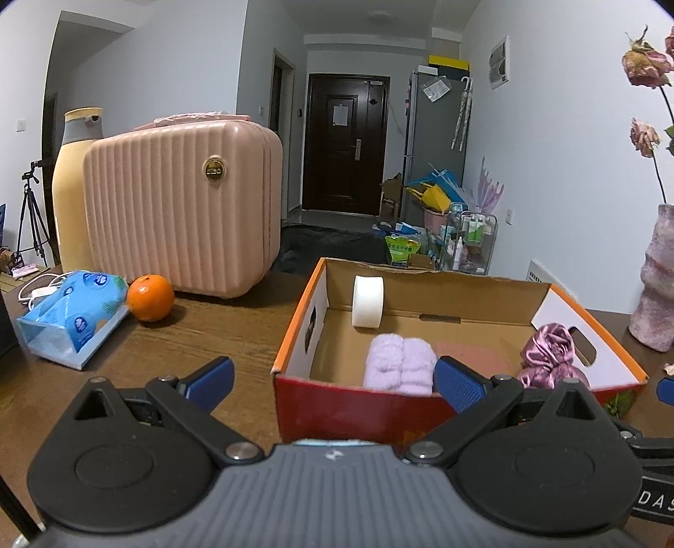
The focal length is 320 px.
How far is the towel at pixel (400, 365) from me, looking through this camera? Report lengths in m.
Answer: 0.24
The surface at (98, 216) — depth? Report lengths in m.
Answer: 0.37
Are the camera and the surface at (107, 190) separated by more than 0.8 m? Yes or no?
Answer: no
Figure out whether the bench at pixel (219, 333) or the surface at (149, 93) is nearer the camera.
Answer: bench at pixel (219, 333)
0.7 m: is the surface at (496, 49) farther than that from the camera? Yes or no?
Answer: yes
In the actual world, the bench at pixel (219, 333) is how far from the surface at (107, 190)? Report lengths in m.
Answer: 0.28
